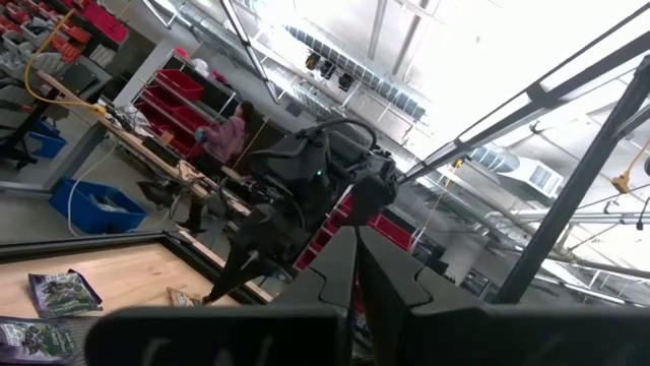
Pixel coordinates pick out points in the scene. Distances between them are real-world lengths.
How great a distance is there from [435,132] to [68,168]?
363.2cm

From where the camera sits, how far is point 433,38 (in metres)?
3.095

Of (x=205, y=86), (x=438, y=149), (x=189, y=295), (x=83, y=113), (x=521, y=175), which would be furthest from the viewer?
(x=205, y=86)

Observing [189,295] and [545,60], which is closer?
[189,295]

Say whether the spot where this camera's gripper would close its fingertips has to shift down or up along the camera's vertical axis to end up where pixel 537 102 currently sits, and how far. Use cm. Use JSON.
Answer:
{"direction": "up", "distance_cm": 49.6}

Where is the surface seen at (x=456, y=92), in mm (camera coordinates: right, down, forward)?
(1356, -990, 3450)

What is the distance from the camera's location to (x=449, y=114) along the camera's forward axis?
3.834 m

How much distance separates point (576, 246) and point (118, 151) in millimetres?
5834

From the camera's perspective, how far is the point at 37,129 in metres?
2.807

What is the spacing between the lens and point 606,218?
3.366 metres

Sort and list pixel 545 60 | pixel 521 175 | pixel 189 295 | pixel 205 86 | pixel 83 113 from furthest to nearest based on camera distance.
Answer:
pixel 205 86 > pixel 521 175 > pixel 545 60 > pixel 83 113 > pixel 189 295

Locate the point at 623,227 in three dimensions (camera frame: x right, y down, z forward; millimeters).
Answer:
(3070, 427, 3382)

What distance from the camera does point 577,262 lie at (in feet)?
13.193

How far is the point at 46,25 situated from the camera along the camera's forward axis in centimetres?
219.9

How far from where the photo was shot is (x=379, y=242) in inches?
3.58

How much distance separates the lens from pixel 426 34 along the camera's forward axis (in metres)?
3.109

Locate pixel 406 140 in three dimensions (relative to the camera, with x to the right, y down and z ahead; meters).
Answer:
(1.094, -0.626, 4.556)

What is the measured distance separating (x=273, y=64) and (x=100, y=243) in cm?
477.2

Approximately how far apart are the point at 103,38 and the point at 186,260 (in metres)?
2.546

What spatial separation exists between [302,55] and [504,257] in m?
4.101

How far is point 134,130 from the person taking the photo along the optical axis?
230.9 cm

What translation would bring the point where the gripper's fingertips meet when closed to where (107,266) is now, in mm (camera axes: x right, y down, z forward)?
(-371, 113, 424)

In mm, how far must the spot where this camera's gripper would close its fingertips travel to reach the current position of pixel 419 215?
4907

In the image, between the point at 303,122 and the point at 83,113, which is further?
the point at 303,122

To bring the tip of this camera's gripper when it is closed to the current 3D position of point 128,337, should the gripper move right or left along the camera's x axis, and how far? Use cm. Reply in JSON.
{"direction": "left", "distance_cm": 3.1}

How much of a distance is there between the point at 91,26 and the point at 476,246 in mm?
4990

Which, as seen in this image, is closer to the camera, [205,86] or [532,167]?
[532,167]
